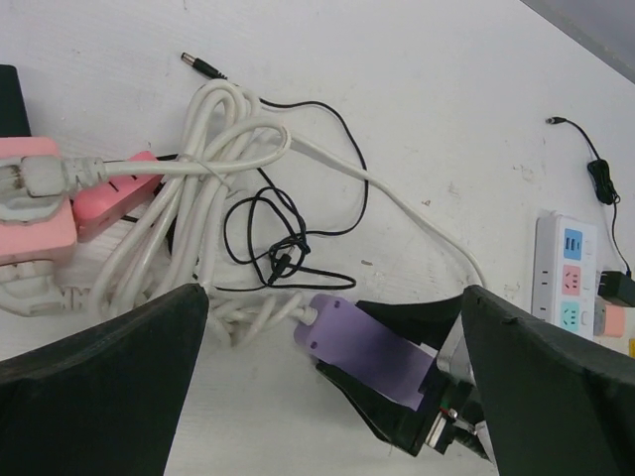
fingertips to the white power strip at column 567, row 237, forward component along the gripper's axis only? (in m) -> 0.239m.
What direction, left or right, puts the gripper in line with the white power strip at column 567, row 237? -> Right.
